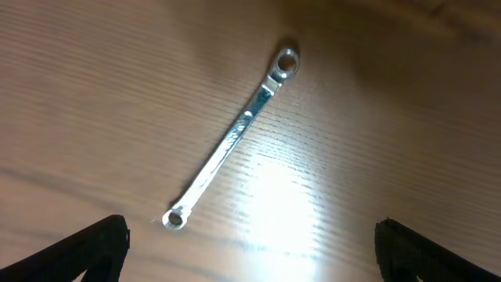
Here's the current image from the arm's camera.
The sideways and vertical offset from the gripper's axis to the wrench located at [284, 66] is 2.2 centimetres right and 4.2 centimetres up.
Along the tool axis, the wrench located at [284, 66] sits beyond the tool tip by 10.6 centimetres.
